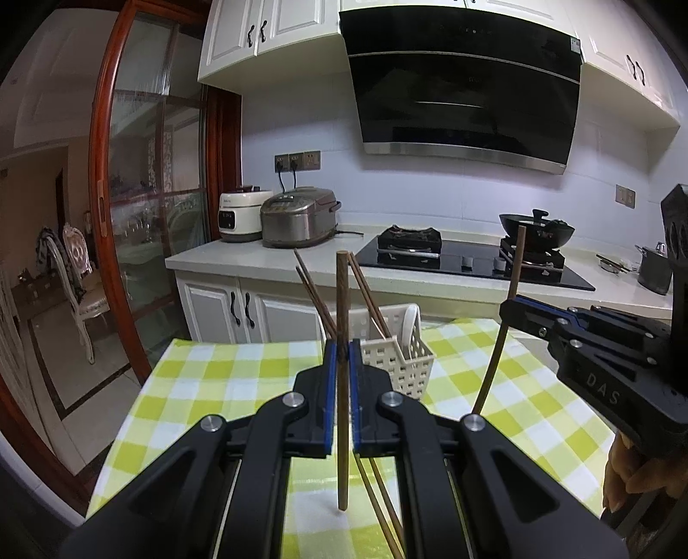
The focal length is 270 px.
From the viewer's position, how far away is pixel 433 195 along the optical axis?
1.101m

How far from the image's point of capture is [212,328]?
100.1 cm

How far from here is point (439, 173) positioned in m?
1.057

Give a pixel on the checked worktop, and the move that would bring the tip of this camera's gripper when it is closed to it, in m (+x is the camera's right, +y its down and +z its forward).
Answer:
[207, 387], offset (-0.246, 0.154, 0.279)

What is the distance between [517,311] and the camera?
14.2 cm

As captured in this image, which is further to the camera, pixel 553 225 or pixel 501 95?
pixel 501 95

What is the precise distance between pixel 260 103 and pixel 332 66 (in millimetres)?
484

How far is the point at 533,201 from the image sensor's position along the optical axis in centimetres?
94.9

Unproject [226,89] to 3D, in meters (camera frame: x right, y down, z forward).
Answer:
(-0.625, -1.038, 1.037)

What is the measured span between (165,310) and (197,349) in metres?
0.830

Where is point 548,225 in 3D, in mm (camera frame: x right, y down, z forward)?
(595, -166, 586)

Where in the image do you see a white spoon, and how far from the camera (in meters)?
[410, 320], 0.379 meters

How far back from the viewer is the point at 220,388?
41.3 centimetres

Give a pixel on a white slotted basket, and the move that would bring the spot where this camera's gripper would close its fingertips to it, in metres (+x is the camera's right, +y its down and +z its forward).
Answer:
(413, 366), offset (0.094, 0.076, 0.206)

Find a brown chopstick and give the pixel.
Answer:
(342, 301)

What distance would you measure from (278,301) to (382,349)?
0.582 meters

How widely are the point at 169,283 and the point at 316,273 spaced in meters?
0.911

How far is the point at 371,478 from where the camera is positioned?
0.263 meters

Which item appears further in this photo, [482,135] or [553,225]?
[482,135]

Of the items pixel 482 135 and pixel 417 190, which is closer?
pixel 482 135

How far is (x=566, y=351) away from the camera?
8.6cm
